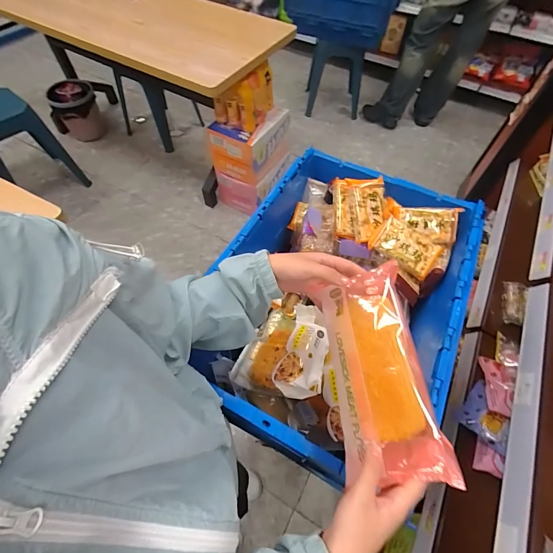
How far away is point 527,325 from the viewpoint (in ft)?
2.155

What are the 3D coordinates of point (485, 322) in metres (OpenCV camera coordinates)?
(0.644, 0.138, 0.961)

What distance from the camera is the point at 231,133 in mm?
1448

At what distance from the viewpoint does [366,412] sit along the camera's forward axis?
0.340m

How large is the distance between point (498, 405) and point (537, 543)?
0.339 metres

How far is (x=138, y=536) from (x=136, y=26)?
1.966 metres

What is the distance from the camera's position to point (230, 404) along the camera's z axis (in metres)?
0.456

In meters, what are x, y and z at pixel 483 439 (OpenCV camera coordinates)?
(0.492, 0.384, 0.751)

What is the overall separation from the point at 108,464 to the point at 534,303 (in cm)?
82.2

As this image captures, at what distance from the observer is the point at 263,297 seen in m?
0.412

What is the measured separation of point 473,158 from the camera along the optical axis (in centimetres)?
226.0

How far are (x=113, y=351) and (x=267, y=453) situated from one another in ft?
3.420

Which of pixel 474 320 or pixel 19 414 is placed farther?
pixel 474 320

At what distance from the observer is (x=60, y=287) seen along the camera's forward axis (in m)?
0.201

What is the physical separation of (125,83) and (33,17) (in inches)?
38.72

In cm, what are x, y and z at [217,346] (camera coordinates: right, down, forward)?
(-8.6, 10.4, 48.3)

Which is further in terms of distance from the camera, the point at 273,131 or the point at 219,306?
the point at 273,131

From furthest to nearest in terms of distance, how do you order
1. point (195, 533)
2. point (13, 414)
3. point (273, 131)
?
1. point (273, 131)
2. point (195, 533)
3. point (13, 414)

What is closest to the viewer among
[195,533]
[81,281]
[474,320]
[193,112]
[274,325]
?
[81,281]

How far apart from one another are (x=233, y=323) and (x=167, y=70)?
1136 mm

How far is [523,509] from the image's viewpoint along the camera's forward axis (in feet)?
1.570

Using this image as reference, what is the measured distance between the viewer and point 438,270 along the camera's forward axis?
0.609 m
